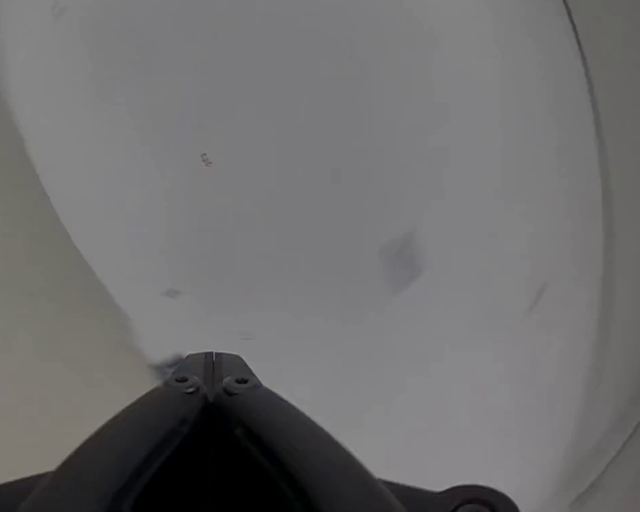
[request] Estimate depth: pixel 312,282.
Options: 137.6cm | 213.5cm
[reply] 137.6cm
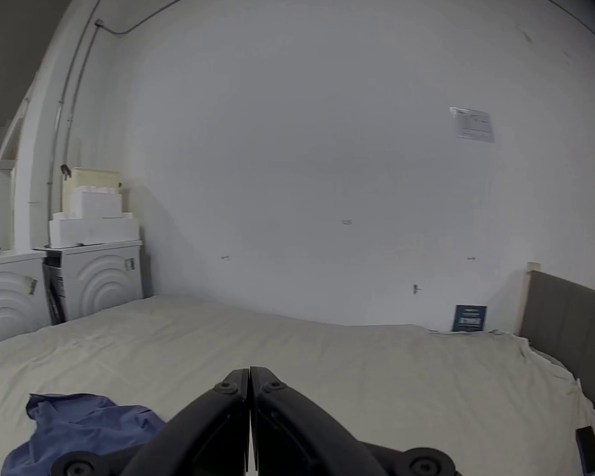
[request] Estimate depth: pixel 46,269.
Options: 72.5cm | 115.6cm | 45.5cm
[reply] 72.5cm
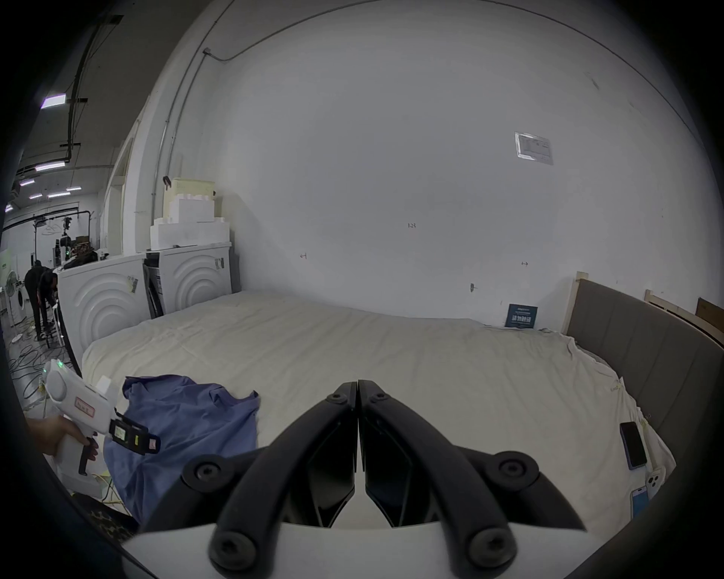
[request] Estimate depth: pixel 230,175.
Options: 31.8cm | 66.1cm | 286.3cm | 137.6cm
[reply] 137.6cm
